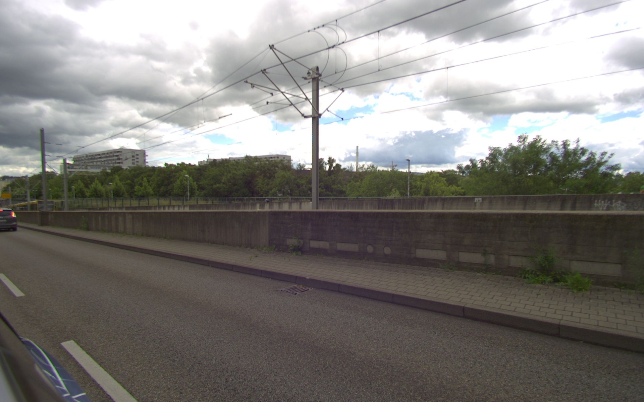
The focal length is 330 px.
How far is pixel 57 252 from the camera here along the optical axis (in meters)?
11.6

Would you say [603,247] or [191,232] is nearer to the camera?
[603,247]

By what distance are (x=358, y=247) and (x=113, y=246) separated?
9.99 meters

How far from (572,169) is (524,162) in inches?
116

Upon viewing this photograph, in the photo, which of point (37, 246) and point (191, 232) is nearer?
point (191, 232)

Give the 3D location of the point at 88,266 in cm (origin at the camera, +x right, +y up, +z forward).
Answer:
(-592, -167, 869)

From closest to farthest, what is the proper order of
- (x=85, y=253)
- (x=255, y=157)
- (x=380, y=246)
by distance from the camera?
1. (x=380, y=246)
2. (x=85, y=253)
3. (x=255, y=157)

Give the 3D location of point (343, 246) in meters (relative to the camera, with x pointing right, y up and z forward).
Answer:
(0.60, -1.01, 7.47)

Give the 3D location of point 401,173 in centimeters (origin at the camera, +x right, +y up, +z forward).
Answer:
(1226, 378, 4864)

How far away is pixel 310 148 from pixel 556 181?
19256 millimetres

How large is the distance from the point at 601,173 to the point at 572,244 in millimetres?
21521

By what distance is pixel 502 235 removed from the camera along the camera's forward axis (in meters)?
5.48

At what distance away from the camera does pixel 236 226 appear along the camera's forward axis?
9.90 metres

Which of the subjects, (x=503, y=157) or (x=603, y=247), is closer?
(x=603, y=247)

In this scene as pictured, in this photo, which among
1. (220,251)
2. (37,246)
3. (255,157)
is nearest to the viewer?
(220,251)

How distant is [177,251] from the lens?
9.85 m

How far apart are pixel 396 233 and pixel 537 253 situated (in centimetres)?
234

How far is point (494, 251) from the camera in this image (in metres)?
5.58

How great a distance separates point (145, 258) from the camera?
9913mm

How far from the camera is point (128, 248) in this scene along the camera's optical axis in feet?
37.7

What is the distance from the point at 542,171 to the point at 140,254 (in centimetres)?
2411

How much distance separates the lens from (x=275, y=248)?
8817mm

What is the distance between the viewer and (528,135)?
2406 centimetres
